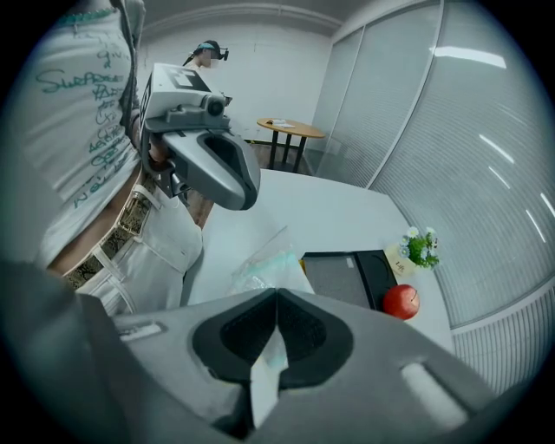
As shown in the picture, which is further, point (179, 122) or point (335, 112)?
point (335, 112)

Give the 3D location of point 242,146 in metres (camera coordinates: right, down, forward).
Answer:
(-0.042, -0.087, 0.135)

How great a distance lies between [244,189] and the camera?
0.329ft

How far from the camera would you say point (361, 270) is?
0.937 ft

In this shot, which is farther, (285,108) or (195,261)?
(285,108)

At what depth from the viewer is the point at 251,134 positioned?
2.631 meters

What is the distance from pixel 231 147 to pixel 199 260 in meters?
0.295

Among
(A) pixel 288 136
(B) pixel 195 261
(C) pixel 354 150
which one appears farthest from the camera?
(A) pixel 288 136

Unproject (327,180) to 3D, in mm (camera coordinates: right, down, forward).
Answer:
(269, -234, 681)

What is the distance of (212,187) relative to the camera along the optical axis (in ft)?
0.301

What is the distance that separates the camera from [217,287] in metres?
0.274

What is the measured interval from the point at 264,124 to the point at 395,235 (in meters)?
1.745

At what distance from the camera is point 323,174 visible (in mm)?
1893

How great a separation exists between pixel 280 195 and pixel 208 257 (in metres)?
0.347

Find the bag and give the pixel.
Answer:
(265, 264)

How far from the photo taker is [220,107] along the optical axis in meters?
0.116

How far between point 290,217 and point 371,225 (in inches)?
15.02

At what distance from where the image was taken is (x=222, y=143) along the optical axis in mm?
128
